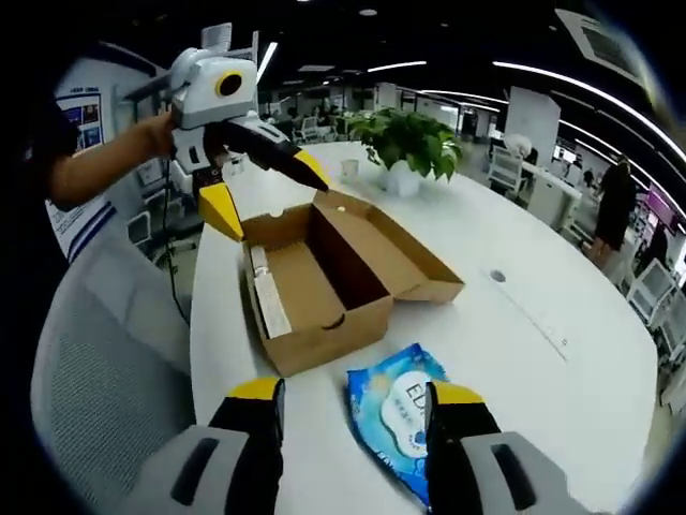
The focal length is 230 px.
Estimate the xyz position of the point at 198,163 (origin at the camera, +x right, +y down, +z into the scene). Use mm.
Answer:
(-126, -91, 136)

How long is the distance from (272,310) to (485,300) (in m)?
0.364

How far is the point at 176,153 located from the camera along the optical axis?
12.4cm

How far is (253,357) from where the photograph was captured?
0.283 meters

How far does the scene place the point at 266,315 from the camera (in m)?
0.261

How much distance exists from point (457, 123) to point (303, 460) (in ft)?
21.659

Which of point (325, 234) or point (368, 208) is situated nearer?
point (325, 234)

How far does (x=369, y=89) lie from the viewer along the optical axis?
4.768m

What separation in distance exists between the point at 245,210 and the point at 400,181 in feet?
1.641

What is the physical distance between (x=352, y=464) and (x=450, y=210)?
2.320 feet

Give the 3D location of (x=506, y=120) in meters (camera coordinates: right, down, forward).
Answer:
(3.468, -3.520, 3.350)

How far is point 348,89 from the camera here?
15.501 feet

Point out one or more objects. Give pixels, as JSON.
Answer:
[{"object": "bare forearm", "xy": [102, 166]}]

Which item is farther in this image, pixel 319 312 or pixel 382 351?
pixel 319 312

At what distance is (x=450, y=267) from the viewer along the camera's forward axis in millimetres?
446

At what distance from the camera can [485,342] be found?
1.009ft

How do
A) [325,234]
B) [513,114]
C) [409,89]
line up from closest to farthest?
[325,234]
[513,114]
[409,89]

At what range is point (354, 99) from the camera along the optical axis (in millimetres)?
4956
